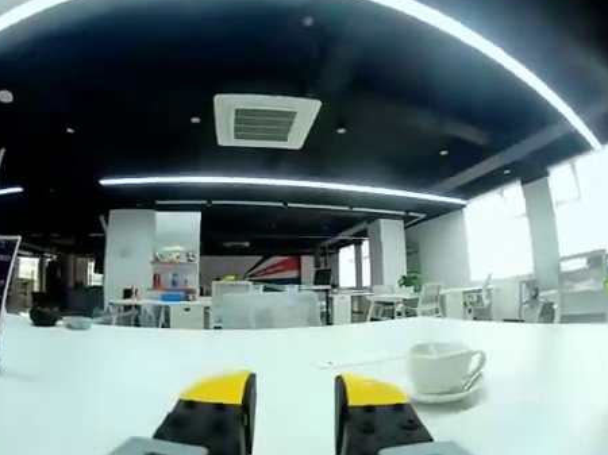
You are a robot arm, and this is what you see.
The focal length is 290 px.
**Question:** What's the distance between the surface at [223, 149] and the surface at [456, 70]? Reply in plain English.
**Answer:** Best guess: 2.83 m.

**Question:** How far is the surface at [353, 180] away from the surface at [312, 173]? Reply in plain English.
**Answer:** The distance is about 0.74 m.

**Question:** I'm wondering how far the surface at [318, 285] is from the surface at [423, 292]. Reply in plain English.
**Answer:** approx 1.65 m

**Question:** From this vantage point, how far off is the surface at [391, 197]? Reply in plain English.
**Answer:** Approximately 5.50 m.

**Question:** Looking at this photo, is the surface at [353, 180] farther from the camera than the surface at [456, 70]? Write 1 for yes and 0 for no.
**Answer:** 1

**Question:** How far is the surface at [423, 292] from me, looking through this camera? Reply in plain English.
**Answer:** Roughly 4.02 m from the viewpoint.

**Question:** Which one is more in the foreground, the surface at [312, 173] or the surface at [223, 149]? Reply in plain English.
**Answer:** The surface at [223, 149] is nearer the lens.

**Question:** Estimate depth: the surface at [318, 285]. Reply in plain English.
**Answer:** Roughly 3.85 m.

